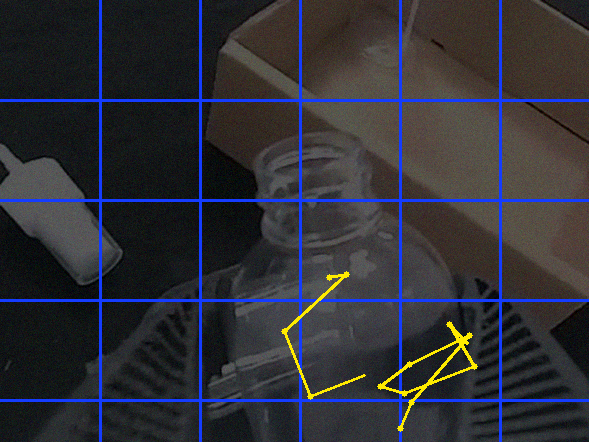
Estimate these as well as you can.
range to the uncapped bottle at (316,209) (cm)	11
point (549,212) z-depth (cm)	29
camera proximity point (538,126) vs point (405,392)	point (405,392)
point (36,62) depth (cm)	28
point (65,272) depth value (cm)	22
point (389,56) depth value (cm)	32
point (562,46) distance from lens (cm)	29
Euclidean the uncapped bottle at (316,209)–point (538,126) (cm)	24
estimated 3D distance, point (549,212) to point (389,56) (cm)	11
